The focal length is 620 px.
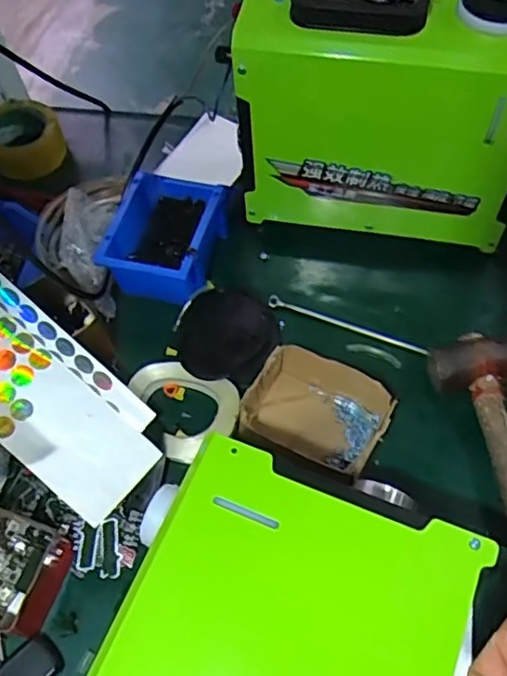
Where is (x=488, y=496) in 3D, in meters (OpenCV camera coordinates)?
(0.232, 0.156, 0.600)

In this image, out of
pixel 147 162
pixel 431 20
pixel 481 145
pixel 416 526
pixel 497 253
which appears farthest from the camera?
pixel 147 162

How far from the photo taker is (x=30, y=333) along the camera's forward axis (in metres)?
0.640

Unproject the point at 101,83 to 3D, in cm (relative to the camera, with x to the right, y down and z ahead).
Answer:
(-44.3, -74.2, 182.9)

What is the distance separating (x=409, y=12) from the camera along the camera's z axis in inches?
21.13

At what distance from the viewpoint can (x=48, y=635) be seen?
0.566 meters

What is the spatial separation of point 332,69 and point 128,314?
1.166ft

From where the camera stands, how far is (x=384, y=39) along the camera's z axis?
539mm

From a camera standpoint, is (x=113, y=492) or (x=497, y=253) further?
(x=497, y=253)

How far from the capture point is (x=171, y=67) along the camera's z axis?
1815 mm

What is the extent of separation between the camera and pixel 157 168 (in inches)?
34.71

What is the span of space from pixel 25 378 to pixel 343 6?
45.8cm

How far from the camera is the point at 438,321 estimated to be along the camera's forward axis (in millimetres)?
724

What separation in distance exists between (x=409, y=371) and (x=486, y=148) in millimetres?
239

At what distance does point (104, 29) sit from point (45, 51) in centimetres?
19.6

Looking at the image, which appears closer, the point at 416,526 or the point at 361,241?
the point at 416,526

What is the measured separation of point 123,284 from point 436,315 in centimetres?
37.2

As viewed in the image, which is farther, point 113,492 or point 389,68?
point 113,492

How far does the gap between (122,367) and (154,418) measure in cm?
9.5

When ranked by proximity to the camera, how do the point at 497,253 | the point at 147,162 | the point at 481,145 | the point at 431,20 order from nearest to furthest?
1. the point at 431,20
2. the point at 481,145
3. the point at 497,253
4. the point at 147,162

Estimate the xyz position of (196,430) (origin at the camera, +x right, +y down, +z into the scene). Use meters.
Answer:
(-0.061, 0.099, 0.655)

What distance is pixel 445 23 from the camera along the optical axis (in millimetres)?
544

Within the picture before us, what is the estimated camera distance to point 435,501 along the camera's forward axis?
1.959 feet
